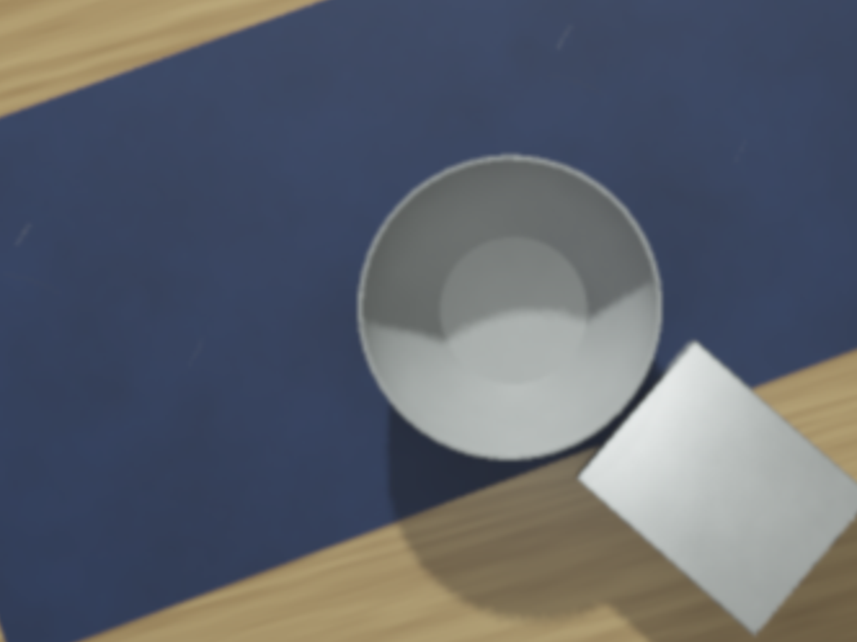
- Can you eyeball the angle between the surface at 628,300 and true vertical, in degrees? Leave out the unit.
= 38
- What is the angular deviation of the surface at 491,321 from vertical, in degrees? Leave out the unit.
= 90
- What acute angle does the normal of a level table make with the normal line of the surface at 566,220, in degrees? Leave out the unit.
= 46
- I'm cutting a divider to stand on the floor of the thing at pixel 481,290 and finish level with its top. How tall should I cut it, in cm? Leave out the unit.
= 4.0
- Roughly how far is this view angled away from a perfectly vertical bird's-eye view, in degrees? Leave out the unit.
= 5
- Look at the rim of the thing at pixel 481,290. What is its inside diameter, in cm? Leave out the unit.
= 11.4
